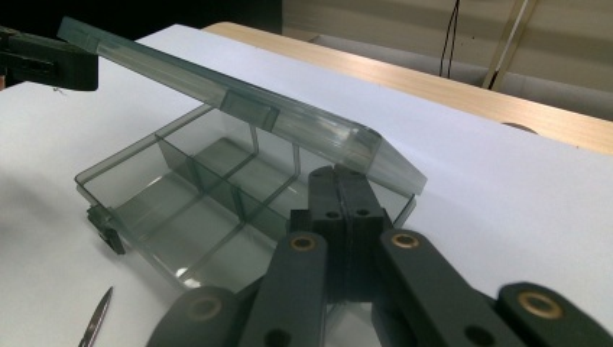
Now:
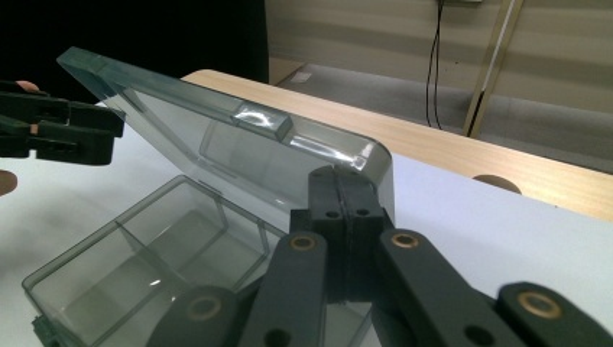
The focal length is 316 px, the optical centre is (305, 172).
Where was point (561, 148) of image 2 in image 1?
hidden
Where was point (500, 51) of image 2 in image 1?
[519, 27]
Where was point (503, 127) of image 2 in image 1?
hidden
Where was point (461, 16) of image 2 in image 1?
out of view
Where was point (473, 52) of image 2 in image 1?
[492, 27]
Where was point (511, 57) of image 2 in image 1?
[530, 33]
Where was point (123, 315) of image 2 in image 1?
[165, 219]
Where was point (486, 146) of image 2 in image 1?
[507, 98]
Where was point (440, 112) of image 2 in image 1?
hidden
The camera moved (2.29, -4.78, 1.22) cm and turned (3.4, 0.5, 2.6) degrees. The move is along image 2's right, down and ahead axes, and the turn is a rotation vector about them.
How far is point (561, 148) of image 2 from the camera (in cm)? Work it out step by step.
Match in image 1: hidden, so can't triangulate
Estimated depth ≈ 142.5 cm
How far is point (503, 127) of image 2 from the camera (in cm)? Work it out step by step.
Match in image 1: hidden, so can't triangulate
Estimated depth ≈ 152.3 cm
